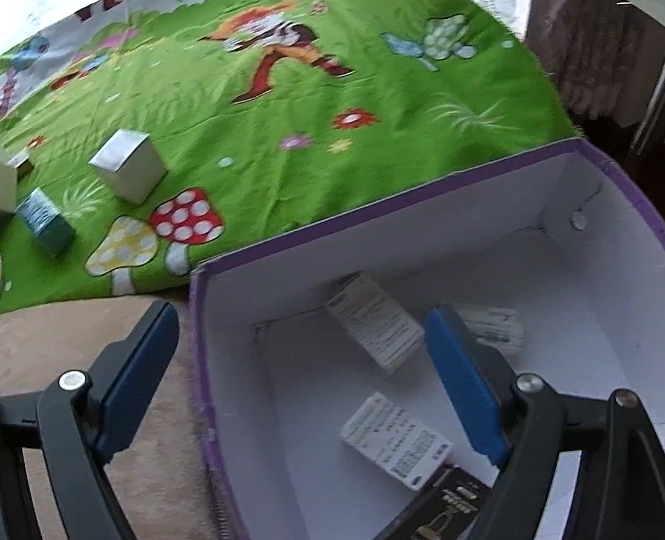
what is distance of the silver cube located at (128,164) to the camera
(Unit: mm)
233
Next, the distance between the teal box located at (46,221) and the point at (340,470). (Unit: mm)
293
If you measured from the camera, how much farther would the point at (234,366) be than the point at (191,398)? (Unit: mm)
51
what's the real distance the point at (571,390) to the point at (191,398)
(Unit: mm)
283
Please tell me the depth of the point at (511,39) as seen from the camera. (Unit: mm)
262
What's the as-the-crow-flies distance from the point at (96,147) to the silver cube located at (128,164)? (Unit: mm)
128
